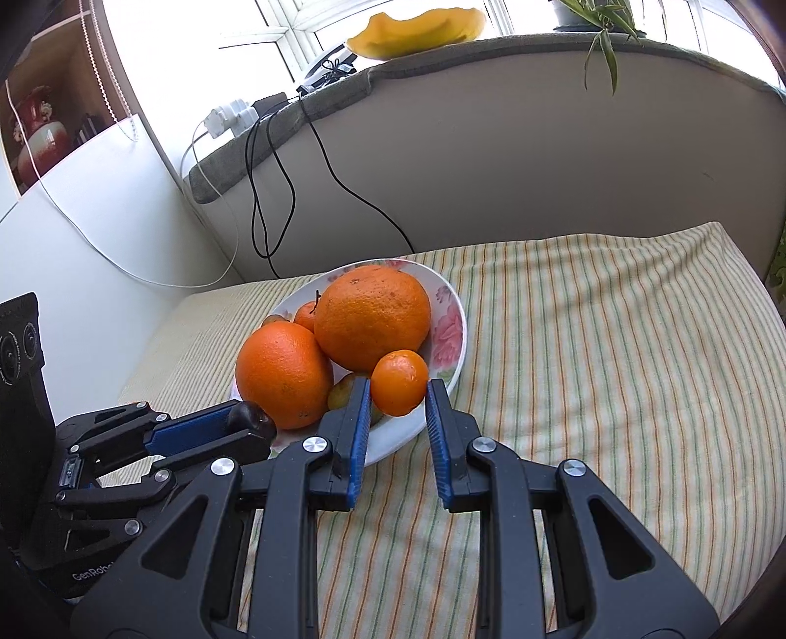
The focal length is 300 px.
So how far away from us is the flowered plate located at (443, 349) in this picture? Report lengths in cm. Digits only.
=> 18
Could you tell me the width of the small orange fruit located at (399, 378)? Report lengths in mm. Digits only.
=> 22
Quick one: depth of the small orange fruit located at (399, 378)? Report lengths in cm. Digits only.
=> 11
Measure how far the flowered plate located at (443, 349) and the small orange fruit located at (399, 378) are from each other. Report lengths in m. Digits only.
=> 0.07
